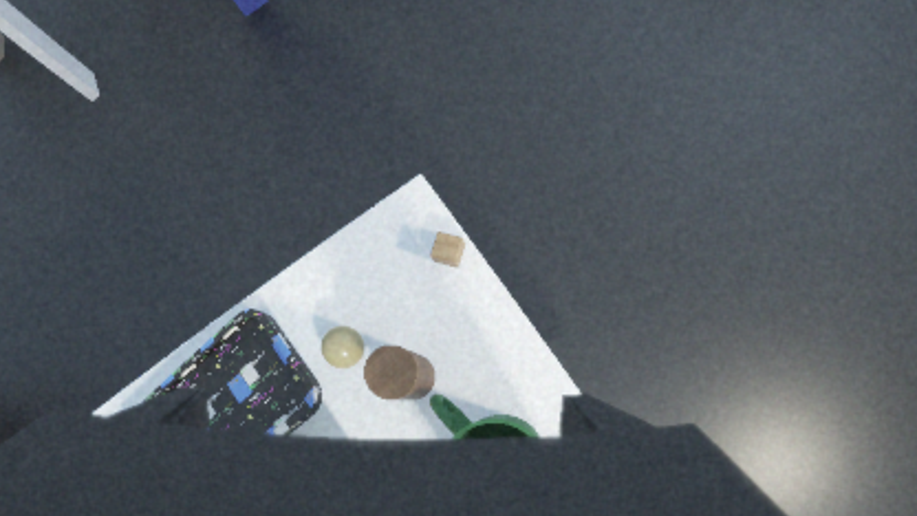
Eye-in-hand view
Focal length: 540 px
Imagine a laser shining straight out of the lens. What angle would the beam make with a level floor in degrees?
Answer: 73
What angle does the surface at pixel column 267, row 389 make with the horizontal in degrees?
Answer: 0
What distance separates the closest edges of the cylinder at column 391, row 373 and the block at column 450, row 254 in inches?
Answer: 3.4
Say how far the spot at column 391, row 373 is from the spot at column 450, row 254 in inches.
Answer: 5.0
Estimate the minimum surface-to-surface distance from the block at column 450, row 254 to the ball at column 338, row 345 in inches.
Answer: 3.7
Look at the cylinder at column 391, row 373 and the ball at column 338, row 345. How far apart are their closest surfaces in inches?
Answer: 1.0
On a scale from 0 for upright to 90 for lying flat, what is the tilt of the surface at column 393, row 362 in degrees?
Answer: 89
